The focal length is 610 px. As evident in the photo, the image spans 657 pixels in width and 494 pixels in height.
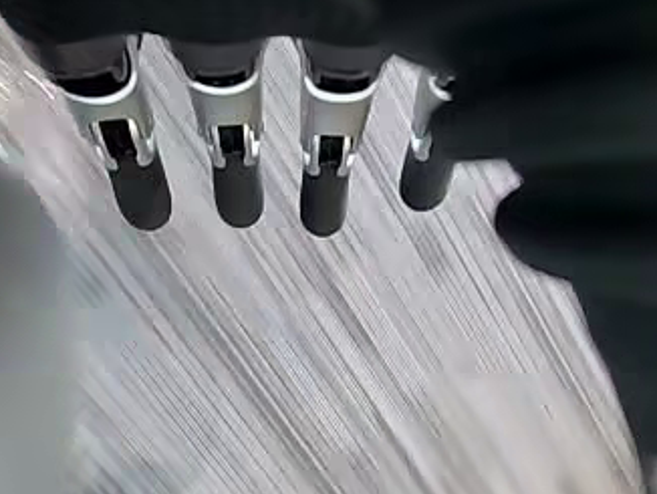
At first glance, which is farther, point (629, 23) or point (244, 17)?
point (244, 17)

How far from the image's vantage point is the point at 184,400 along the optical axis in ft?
1.853

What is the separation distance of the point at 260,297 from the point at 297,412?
0.128 meters

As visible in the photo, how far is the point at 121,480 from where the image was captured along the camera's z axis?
0.546m

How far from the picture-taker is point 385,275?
2.082ft

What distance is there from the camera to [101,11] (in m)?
0.081

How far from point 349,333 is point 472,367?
0.158 m

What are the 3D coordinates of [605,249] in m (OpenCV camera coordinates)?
(0.027, 0.000, 0.064)

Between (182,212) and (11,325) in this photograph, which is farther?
(182,212)

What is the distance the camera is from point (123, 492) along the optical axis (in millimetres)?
548

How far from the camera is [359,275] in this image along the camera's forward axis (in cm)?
62.3

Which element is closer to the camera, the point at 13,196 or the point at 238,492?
the point at 13,196

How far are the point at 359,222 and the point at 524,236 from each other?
0.546 m

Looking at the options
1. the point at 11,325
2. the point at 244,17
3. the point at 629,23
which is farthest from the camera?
the point at 11,325

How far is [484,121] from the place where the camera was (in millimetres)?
66

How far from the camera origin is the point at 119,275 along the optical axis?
1.746 ft

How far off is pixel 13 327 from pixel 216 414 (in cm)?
48.0

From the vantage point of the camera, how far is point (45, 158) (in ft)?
1.642

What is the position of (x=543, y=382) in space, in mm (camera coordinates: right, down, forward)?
(248, 159, 728)

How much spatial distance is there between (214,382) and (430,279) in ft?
0.822

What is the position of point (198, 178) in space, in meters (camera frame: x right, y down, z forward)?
(-0.119, -0.062, 0.550)

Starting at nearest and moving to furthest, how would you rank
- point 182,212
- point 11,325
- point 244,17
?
point 244,17 → point 11,325 → point 182,212
